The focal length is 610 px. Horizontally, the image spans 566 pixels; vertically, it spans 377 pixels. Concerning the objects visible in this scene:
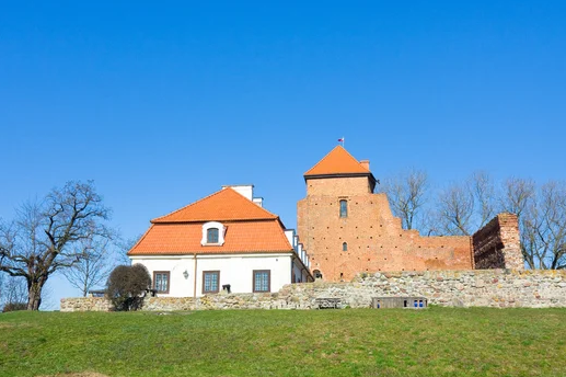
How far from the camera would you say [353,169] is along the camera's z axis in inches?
1604

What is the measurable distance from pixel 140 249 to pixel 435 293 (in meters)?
13.8

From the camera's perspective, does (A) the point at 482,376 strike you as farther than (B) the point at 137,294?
No

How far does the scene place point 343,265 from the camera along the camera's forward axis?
1540 inches

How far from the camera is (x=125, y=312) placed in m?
23.6

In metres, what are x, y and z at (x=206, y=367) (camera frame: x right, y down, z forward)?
(-1.84, 4.31, 14.49)

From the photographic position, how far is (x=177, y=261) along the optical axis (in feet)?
94.1

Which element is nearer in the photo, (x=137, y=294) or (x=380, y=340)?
(x=380, y=340)

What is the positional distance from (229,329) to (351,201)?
23.2 m

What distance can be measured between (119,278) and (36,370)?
11.5 metres

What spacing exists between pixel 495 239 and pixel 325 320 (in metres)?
16.5

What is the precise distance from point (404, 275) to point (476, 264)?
1382cm

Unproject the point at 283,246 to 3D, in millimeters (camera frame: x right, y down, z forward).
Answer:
(-2, 2672, 28166)

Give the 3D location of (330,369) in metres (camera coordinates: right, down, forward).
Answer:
(1.10, 4.24, 14.18)

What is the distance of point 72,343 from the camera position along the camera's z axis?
679 inches

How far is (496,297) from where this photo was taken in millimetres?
24022

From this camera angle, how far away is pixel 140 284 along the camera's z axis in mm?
26305

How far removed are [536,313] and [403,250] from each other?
17702 millimetres

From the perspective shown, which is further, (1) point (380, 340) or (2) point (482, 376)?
(1) point (380, 340)

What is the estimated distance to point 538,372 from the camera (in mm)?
13860

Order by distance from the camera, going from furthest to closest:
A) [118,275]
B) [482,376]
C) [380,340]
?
1. [118,275]
2. [380,340]
3. [482,376]

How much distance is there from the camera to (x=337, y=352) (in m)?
15.5

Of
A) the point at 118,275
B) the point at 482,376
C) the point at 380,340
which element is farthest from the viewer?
the point at 118,275
